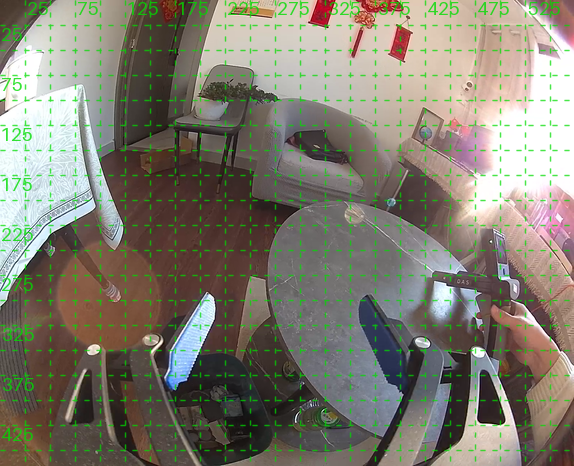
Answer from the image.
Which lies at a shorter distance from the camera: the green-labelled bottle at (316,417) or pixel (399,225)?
green-labelled bottle at (316,417)
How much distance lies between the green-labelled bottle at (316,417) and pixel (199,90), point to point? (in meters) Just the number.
1.925
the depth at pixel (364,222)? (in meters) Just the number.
0.428
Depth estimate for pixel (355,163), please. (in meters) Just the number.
1.256
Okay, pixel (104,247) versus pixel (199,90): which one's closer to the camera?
pixel (104,247)
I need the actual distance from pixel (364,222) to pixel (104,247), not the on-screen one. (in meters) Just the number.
1.074
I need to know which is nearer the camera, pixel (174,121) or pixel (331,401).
pixel (331,401)
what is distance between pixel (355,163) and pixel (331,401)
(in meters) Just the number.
1.315
